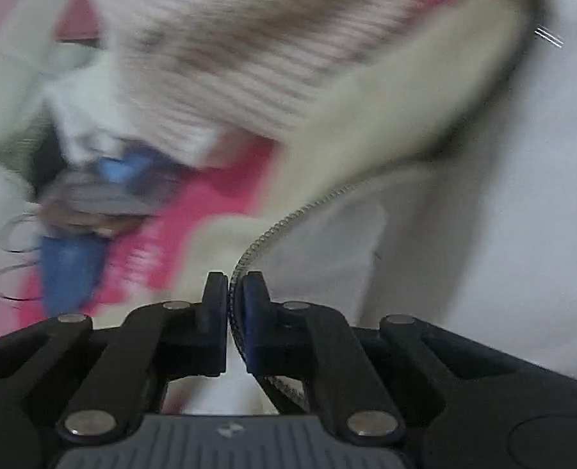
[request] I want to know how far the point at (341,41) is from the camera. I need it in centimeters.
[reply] 37.7 cm
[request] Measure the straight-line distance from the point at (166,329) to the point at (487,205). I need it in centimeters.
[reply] 19.9 cm
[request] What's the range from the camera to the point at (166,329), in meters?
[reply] 0.091 m
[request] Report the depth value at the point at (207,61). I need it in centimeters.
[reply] 40.2 cm
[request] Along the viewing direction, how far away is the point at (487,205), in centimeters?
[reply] 24.0 cm
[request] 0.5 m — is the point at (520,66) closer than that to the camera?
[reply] yes
